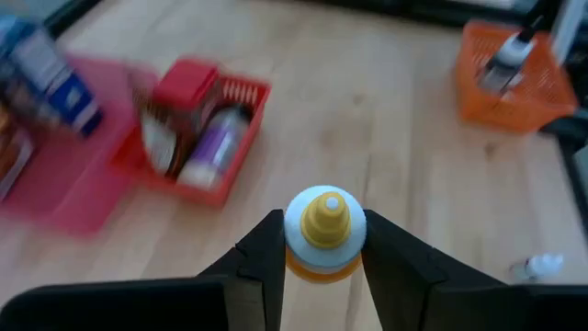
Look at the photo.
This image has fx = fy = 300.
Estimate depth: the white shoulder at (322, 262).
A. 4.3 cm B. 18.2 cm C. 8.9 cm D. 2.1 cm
C.
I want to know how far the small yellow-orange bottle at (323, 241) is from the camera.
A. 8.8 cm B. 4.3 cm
A.
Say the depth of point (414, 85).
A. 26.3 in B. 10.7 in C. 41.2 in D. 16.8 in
D.
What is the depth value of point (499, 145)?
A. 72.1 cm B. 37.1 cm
B.
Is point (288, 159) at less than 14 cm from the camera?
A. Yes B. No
B.
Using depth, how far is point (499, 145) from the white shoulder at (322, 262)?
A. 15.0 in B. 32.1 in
A.
